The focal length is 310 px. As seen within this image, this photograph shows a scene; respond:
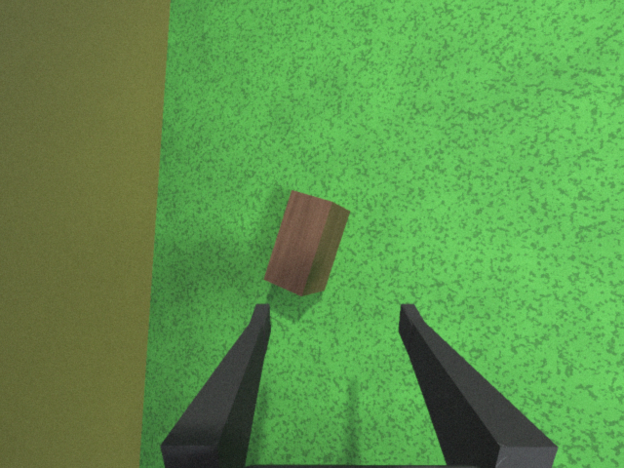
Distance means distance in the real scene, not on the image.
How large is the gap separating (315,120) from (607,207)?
9.94 inches

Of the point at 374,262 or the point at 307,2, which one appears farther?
the point at 307,2

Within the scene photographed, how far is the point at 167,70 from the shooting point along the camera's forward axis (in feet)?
1.35

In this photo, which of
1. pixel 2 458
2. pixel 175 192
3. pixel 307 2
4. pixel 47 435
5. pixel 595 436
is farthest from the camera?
pixel 2 458

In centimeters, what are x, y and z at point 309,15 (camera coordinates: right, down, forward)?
(-0.3, -23.8, 33.2)

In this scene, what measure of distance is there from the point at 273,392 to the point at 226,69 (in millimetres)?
373

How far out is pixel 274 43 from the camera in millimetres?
347

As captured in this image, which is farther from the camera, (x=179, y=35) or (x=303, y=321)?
(x=179, y=35)

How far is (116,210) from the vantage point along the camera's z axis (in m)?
1.51

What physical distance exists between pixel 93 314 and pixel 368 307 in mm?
1708

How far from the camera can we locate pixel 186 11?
16.02 inches

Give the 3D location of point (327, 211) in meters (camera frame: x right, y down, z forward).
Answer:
(0.012, -0.019, 0.249)

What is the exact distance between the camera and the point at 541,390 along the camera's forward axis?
0.748ft

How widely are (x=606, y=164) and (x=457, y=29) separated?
16.3cm

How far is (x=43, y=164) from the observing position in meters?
1.79

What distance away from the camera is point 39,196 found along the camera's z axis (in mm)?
1781

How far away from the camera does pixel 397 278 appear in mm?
275

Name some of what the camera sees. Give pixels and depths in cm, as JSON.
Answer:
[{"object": "block", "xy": [306, 244], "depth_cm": 25.4}]
